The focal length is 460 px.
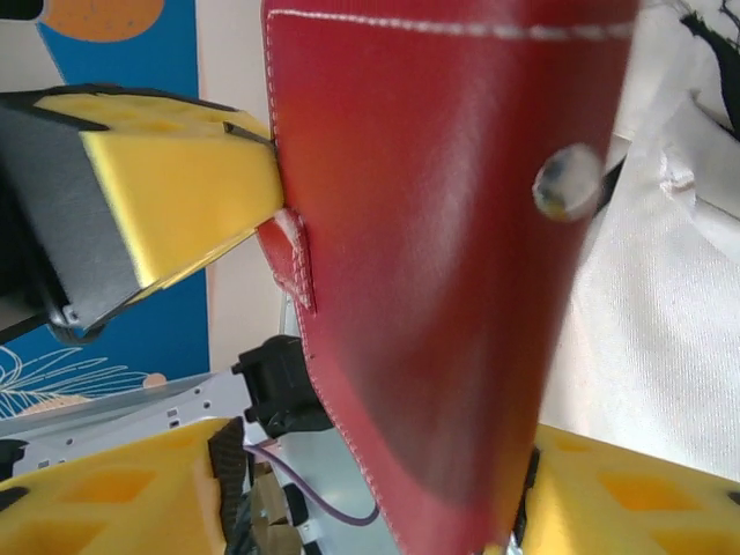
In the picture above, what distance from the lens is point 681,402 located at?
166 mm

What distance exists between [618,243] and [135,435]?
381 mm

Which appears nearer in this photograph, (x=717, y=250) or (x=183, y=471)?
(x=183, y=471)

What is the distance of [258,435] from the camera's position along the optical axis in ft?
1.315

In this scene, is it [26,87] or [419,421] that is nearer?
[419,421]

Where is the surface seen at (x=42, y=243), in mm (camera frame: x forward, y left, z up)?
(112, 81, 8)

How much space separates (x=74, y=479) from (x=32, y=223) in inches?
2.84

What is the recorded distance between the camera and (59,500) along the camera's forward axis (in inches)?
2.41

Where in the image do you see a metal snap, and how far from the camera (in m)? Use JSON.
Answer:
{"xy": [563, 182], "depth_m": 0.046}

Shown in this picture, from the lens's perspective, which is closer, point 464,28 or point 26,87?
point 464,28

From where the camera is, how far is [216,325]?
2.414ft

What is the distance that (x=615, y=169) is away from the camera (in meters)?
0.195

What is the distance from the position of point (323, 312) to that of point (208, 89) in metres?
0.549

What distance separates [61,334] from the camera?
0.432 ft

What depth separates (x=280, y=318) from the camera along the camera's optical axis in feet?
2.601

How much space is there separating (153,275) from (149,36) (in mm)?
521

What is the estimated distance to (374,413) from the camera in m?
0.087

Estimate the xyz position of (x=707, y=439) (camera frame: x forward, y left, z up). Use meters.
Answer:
(0.159, -0.120, -0.057)

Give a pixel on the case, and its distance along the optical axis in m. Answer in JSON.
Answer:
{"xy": [428, 231], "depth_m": 0.057}
